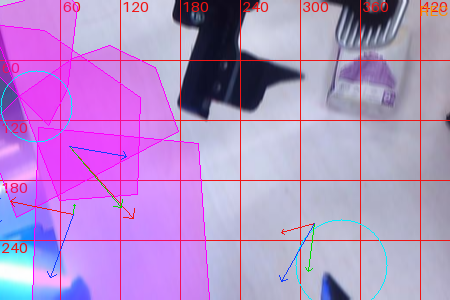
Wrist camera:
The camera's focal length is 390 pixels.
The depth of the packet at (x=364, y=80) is 31 cm.
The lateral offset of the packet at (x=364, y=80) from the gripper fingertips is 10 cm right.
